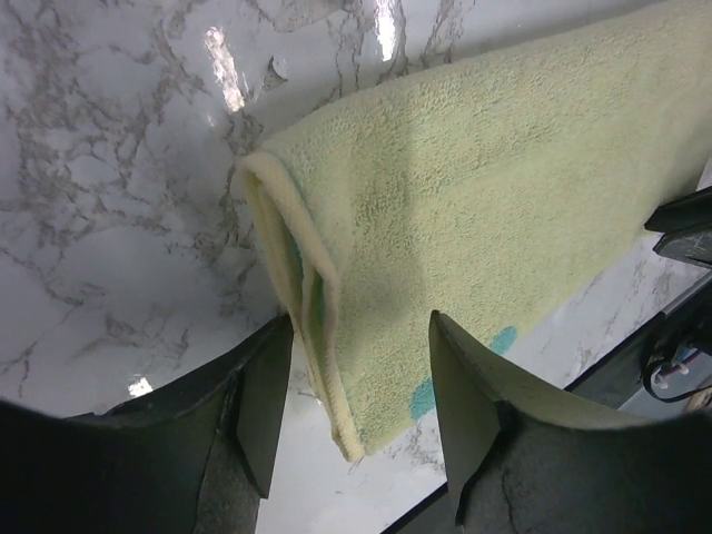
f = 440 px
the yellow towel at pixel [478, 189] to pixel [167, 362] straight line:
11.5 centimeters
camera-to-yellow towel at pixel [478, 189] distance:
14.8 centimeters
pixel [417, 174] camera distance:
12.9 centimeters
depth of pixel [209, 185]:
11.5 centimeters
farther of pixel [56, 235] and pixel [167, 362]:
pixel [167, 362]
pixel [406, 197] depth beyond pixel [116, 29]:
4.1 centimeters
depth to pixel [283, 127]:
11.9 centimeters
